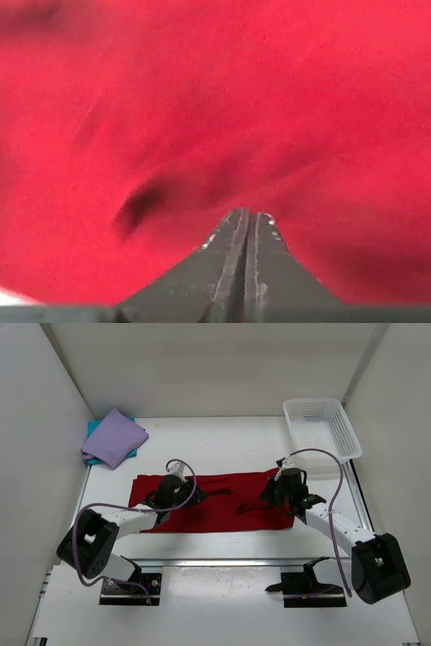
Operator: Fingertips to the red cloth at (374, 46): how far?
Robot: My estimate: 8.8 centimeters.
